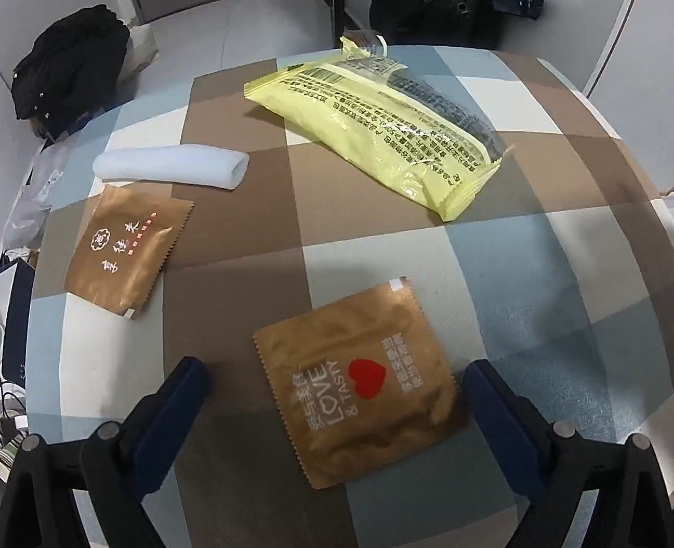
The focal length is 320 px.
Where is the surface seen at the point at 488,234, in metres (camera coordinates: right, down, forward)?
(0.068, -0.018, 0.132)

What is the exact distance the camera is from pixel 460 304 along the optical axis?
0.118 metres

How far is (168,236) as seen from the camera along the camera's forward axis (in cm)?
12.9

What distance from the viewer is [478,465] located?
0.093 meters

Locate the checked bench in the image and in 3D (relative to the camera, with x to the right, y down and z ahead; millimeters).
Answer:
(568, 260), at (113, -7, 126)

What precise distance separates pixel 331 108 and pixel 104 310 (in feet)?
0.464

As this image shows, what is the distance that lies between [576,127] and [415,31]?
293 mm

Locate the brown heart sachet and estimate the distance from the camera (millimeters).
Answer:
(360, 390), 104 millimeters

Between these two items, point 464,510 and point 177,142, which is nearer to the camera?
point 464,510

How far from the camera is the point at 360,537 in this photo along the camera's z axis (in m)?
0.083

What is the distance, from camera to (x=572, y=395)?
0.331ft

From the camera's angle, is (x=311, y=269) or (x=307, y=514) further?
(x=311, y=269)

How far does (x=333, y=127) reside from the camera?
141mm

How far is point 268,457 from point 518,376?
9.8 centimetres

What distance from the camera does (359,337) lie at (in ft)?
0.366

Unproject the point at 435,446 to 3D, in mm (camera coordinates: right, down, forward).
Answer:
(35, 60, 97)

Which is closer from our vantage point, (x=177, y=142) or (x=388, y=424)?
(x=388, y=424)

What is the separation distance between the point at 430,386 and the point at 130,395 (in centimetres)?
11.4

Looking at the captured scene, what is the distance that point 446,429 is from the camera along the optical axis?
0.098 metres
